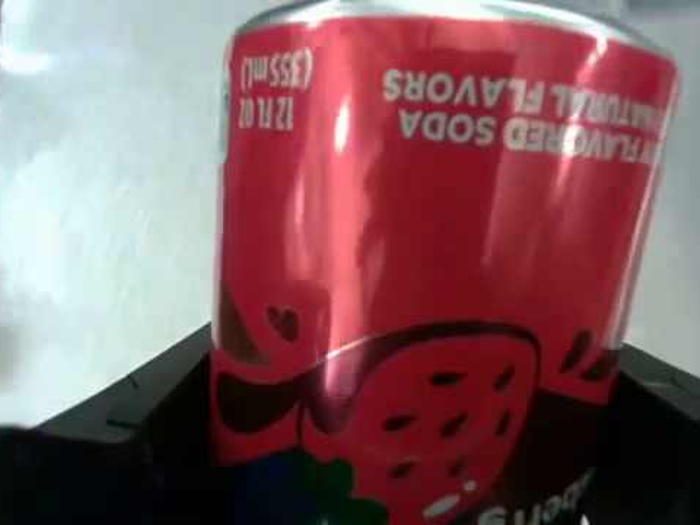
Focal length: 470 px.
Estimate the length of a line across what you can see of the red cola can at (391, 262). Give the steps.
Physical size ≈ 6.2 cm
Edge pixels: (218, 253), (635, 276)
Size in pixels = √((635 − 218)² + (276 − 253)²) = 418 px
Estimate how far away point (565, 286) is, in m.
0.061
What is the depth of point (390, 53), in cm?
5.6
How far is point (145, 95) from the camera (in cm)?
32.1
